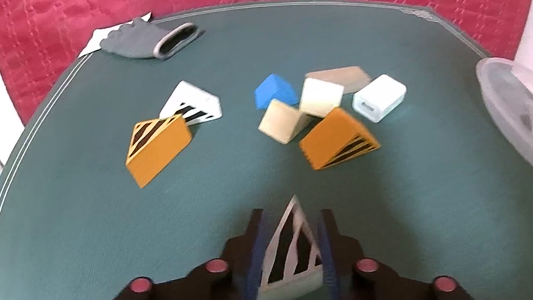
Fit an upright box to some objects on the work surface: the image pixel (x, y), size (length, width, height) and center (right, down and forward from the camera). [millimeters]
- orange striped triangular block: [339, 137], [53, 29, 28], [54, -8, 182] mm

